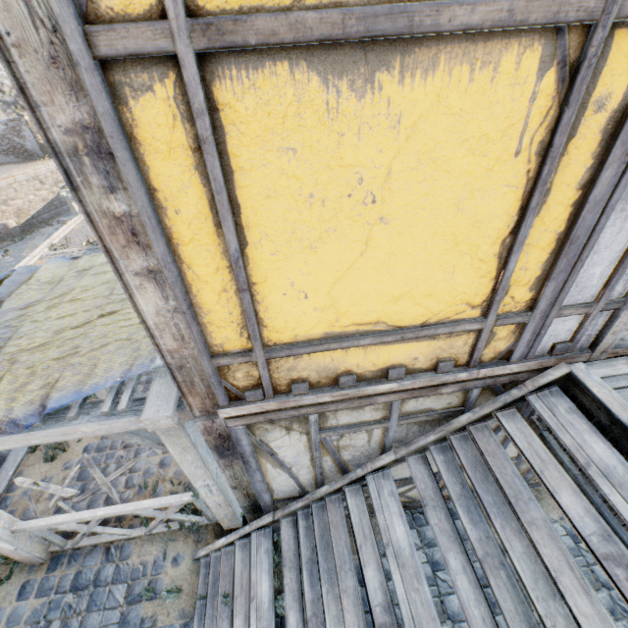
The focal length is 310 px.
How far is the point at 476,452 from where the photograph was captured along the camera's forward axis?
9.59 feet

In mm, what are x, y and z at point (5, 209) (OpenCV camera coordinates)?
(-21822, -7389, 22203)

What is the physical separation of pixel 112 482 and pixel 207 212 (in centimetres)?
568

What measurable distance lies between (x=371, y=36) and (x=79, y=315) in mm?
4019

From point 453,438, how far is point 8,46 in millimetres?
3846

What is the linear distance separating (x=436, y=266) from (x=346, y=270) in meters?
0.60

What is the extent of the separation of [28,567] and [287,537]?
390 cm

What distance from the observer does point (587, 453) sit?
93.9 inches

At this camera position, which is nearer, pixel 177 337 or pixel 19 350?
pixel 177 337

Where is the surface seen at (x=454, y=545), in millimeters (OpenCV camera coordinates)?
(1178, 1933, 2627)

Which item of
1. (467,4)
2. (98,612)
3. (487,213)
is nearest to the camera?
(467,4)

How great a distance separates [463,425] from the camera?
3.04 meters

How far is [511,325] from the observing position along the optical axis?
2543mm

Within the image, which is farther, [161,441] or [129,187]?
[161,441]

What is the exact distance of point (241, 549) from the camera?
4008mm

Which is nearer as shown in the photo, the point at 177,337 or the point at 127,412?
the point at 177,337

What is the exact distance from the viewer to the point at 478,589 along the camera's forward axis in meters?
2.40

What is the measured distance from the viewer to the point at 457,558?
256cm

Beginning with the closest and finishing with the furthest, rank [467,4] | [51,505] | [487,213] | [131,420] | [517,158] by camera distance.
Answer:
[467,4], [517,158], [487,213], [131,420], [51,505]

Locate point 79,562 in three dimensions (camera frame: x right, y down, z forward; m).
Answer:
(-3.30, 3.50, 4.42)

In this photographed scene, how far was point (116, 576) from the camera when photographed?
428 cm

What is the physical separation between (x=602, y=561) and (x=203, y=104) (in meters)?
3.52

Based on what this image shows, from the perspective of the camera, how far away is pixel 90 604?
13.3 ft
